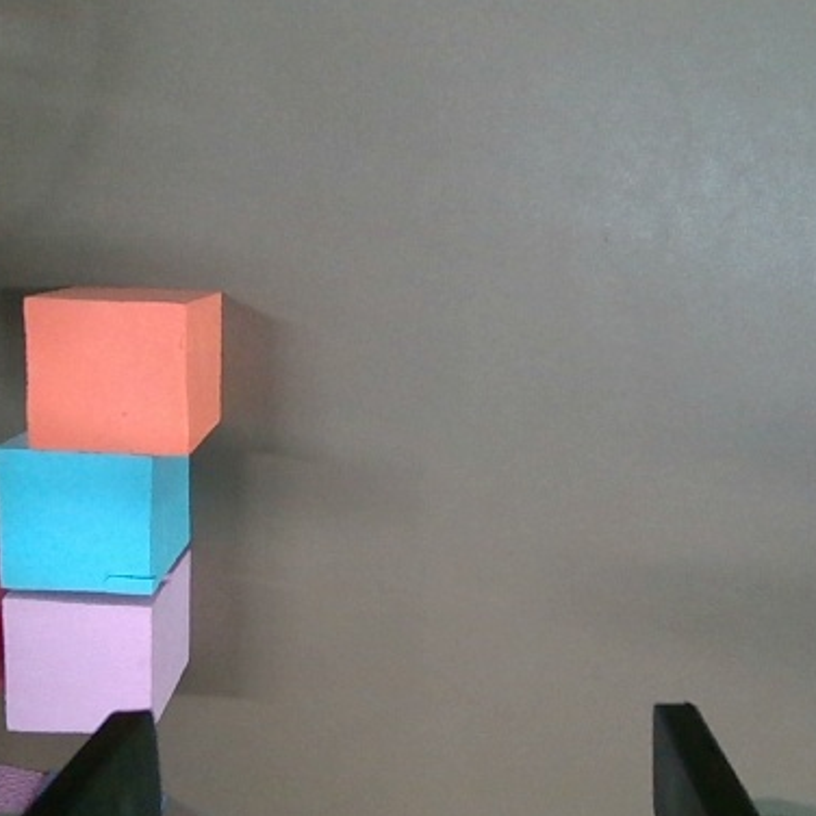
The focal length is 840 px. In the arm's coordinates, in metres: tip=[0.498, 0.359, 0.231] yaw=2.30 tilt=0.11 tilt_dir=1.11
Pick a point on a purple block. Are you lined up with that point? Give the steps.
Purple block: pixel (90, 658)
Going straight down, the gripper lands at: (414, 434)
Error right in the image: about -0.133 m
Error up in the image: about -0.075 m
Image right, in the arm's axes = (cos(yaw), sin(yaw)) = (cos(2.30), sin(2.30)) = (-0.666, 0.746)
Image up, in the arm's axes = (-sin(yaw), cos(yaw)) = (-0.746, -0.666)
Move = error right * image right + error up * image up = -0.133 * (-0.666, 0.746) + (-0.075) * (-0.746, -0.666) = (0.145, -0.049) m
Goal = tip + move = (0.498, 0.359) + (0.145, -0.049) = (0.643, 0.310) m
Distance to move = sqrt(0.145^2 + (-0.049)^2) = 0.153 m
Lined up (within 0.02 m)? 0.153 >= 0.02, so no
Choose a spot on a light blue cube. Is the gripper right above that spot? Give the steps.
Light blue cube: pixel (98, 524)
Going straight down, the gripper lands at: (414, 434)
Error right in the image: about -0.126 m
Error up in the image: about -0.019 m
Image right, in the arm's axes = (cos(yaw), sin(yaw)) = (cos(2.30), sin(2.30)) = (-0.666, 0.746)
Image up, in the arm's axes = (-sin(yaw), cos(yaw)) = (-0.746, -0.666)
Move = error right * image right + error up * image up = -0.126 * (-0.666, 0.746) + (-0.019) * (-0.746, -0.666) = (0.098, -0.081) m
Goal = tip + move = (0.498, 0.359) + (0.098, -0.081) = (0.596, 0.278) m
Distance to move = sqrt(0.098^2 + (-0.081)^2) = 0.127 m
Lined up (within 0.02 m)? 0.127 >= 0.02, so no
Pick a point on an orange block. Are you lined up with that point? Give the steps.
Orange block: pixel (122, 357)
Going straight down, the gripper lands at: (414, 434)
Error right in the image: about -0.109 m
Error up in the image: about 0.048 m
Image right, in the arm's axes = (cos(yaw), sin(yaw)) = (cos(2.30), sin(2.30)) = (-0.666, 0.746)
Image up, in the arm's axes = (-sin(yaw), cos(yaw)) = (-0.746, -0.666)
Move = error right * image right + error up * image up = -0.109 * (-0.666, 0.746) + 0.048 * (-0.746, -0.666) = (0.037, -0.113) m
Goal = tip + move = (0.498, 0.359) + (0.037, -0.113) = (0.535, 0.246) m
Distance to move = sqrt(0.037^2 + (-0.113)^2) = 0.119 m
Lined up (within 0.02 m)? 0.119 >= 0.02, so no
